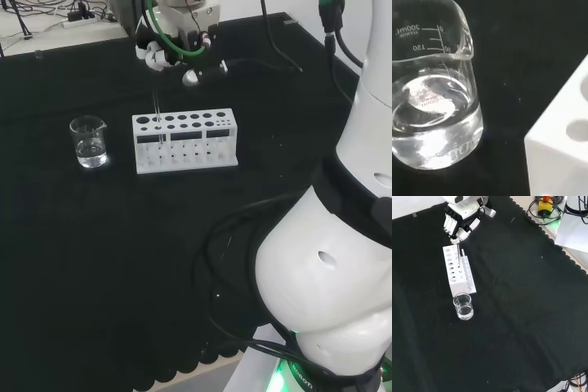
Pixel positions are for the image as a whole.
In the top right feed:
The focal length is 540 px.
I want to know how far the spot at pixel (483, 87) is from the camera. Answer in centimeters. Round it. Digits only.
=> 42
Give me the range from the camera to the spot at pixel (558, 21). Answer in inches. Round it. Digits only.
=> 18
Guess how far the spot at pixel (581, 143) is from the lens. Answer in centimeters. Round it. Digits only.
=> 26
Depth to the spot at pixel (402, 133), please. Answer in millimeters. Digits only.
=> 350
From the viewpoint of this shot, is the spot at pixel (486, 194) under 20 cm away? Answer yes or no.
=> no
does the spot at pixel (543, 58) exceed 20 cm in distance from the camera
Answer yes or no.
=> yes
